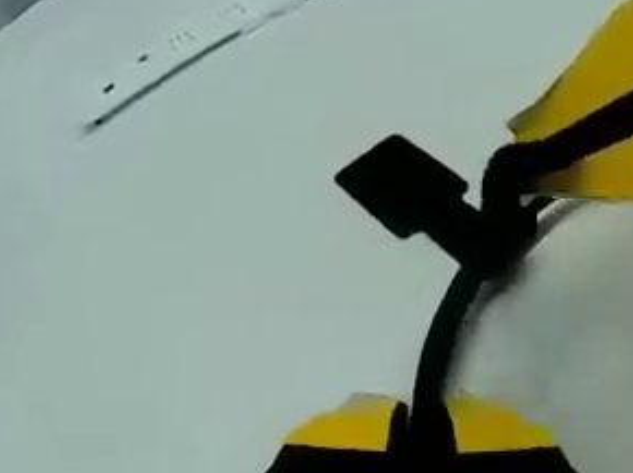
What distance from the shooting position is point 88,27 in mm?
422

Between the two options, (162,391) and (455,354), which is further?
(162,391)

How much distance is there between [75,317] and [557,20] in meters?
0.30

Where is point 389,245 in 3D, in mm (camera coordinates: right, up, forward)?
(26, -3, 165)

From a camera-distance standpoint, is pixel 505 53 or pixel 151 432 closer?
pixel 151 432

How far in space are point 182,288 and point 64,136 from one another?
7.34 inches

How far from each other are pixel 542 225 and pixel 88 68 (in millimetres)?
369

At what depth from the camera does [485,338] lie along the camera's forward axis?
5.31 inches

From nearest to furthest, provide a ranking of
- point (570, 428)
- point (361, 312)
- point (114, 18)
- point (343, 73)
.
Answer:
point (570, 428)
point (361, 312)
point (343, 73)
point (114, 18)

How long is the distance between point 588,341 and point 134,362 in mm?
162

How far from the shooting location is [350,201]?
0.597ft

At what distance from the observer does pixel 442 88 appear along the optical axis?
0.20 metres

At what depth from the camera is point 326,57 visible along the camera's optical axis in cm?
24.8

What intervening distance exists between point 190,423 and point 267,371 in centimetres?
3.4

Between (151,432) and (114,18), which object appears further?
(114,18)

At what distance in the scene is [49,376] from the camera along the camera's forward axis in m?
0.18

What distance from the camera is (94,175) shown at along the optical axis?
24.7cm

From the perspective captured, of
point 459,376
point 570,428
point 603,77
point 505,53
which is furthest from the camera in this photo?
point 505,53

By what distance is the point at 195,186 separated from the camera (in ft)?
0.70

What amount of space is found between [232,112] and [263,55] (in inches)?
2.10

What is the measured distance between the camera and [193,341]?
16.6 cm

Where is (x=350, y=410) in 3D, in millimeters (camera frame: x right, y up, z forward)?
(6, -39, 98)

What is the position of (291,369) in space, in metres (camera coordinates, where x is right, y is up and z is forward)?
(-0.009, -0.044, 0.149)
